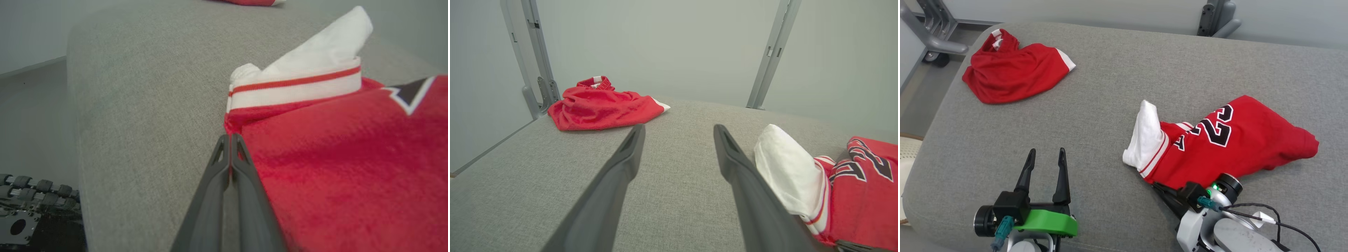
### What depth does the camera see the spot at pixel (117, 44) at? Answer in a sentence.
The z-distance from the camera to the spot at pixel (117, 44) is 23.2 cm.

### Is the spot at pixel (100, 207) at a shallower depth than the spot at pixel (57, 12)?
yes

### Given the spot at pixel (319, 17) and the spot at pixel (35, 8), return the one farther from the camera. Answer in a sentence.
Looking at the spot at pixel (319, 17) and the spot at pixel (35, 8), the one further back is the spot at pixel (35, 8).

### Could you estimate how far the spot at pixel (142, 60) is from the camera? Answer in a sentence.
In camera coordinates, the spot at pixel (142, 60) has a depth of 20.4 cm.

